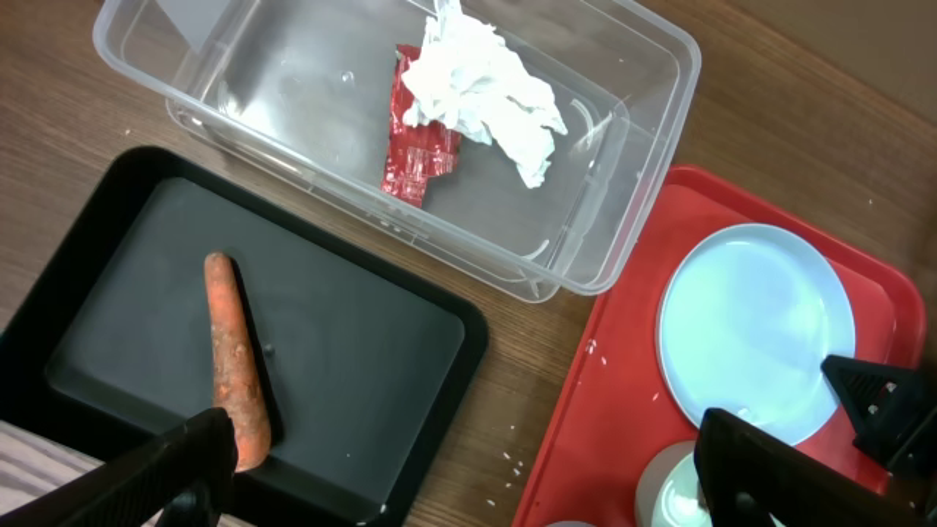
If the carrot were moved halfway toward the white tissue, would it then be right of the white tissue in the camera's view? no
If the white tissue is dragged toward the carrot, which side of the white tissue trails, right or left? right
